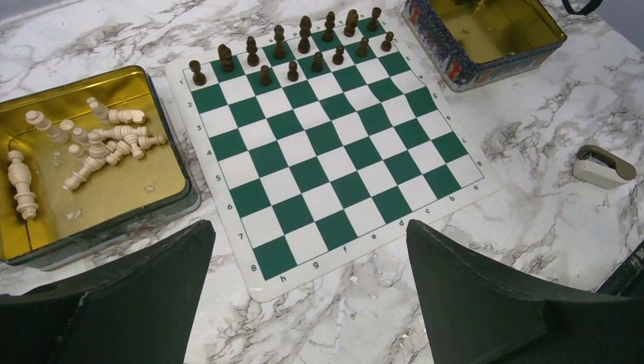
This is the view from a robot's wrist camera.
What's the range from the camera to the gold tray at (133, 185)?
a) 180 mm
b) 366 mm
b

To pick up the board at (339, 155), how wide is it across?
a) 332 mm
b) 170 mm
c) 650 mm
d) 1272 mm
a

Say the depth of the board at (339, 155).
a) 1235 mm
b) 408 mm
c) 710 mm
b

